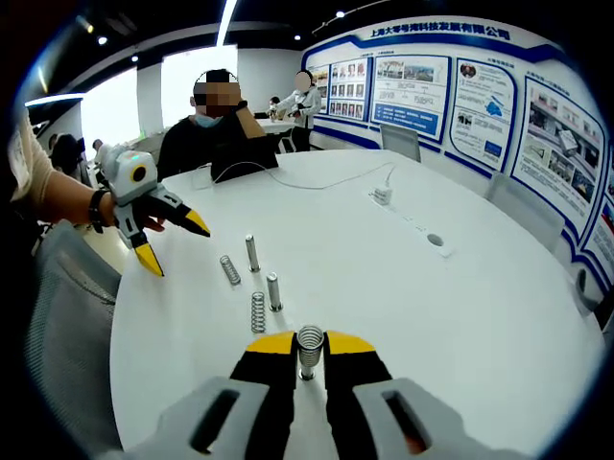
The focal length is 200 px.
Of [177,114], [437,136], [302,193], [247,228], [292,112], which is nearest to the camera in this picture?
[247,228]

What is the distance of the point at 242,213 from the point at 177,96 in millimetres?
4535

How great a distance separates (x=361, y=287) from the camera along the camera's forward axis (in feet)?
0.88

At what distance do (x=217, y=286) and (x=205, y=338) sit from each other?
83 millimetres

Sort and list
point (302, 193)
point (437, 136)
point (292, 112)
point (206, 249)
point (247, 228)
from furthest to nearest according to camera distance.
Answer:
1. point (292, 112)
2. point (437, 136)
3. point (302, 193)
4. point (247, 228)
5. point (206, 249)

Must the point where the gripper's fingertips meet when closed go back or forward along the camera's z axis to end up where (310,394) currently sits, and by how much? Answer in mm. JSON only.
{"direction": "forward", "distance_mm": 27}

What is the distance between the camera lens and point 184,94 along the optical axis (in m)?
2.79

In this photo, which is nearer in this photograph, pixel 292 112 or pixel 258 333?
pixel 258 333

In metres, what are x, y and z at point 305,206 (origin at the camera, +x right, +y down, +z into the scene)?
(-0.011, -0.067, 0.441)

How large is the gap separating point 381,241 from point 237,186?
0.41 meters

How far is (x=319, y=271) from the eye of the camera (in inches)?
11.39

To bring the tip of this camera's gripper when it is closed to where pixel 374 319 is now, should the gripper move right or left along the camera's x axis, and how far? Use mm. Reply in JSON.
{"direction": "right", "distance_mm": 75}

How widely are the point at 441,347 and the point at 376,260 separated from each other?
0.17 metres

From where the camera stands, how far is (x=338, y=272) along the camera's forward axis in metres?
0.29

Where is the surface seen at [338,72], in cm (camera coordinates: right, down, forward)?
(47.7, -286.9, 263.2)

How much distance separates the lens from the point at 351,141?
302.0 cm

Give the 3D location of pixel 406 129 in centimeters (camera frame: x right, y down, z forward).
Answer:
(79.8, -89.6, 138.2)

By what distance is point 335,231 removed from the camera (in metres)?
0.37

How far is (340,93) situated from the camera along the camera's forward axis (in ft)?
9.24

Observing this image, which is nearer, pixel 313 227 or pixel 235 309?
pixel 235 309

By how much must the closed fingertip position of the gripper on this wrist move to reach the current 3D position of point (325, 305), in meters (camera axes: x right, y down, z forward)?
(0.015, 0.024, 0.117)

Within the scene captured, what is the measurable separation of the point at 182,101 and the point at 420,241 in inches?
187.43

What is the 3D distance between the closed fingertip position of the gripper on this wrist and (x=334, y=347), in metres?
0.04

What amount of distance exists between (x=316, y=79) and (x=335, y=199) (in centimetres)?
419.7

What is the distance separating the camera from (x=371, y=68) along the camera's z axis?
201.9 cm

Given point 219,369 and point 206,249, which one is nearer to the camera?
point 219,369

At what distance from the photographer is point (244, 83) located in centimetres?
326.9
